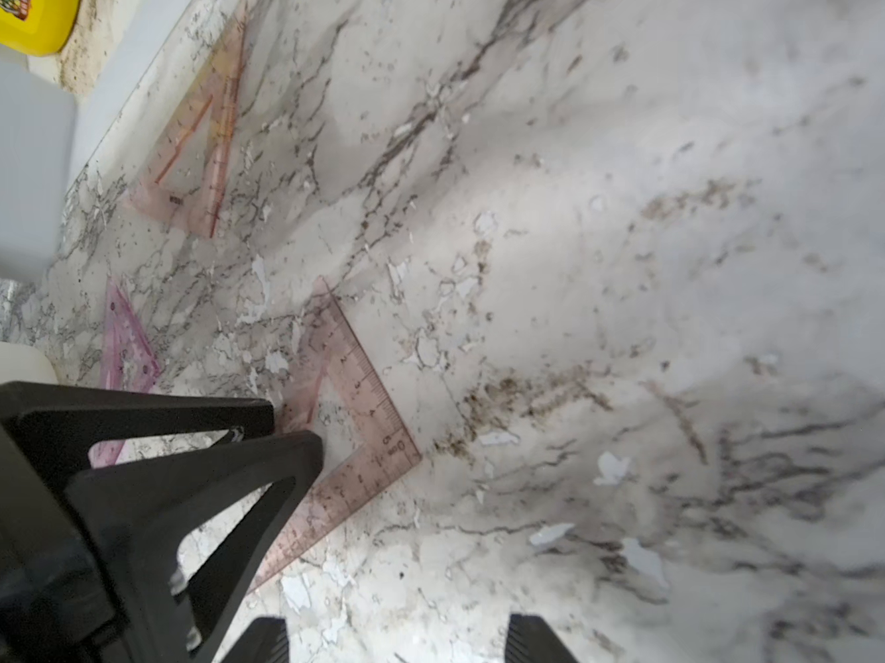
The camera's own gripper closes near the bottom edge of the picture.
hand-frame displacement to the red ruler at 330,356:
0.8 inches to the left, then 1.2 inches up, then 3.2 inches forward
